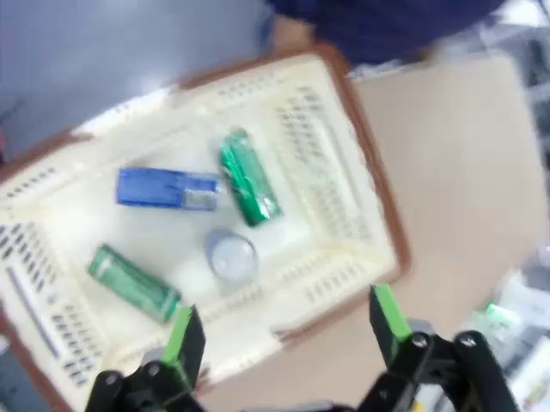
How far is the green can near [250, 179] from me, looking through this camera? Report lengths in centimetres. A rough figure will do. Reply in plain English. The estimated depth of the green can near [250, 179] from the camera is 40 centimetres.
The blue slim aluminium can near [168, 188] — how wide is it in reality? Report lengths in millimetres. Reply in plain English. The breadth of the blue slim aluminium can near [168, 188] is about 48 millimetres.
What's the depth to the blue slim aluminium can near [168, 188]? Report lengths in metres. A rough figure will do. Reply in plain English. The distance between the lens and the blue slim aluminium can near [168, 188] is 0.38 metres.
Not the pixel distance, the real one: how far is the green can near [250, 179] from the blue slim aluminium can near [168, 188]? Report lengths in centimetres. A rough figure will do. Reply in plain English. The 3D distance between the green can near [250, 179] and the blue slim aluminium can near [168, 188] comes to 11 centimetres.
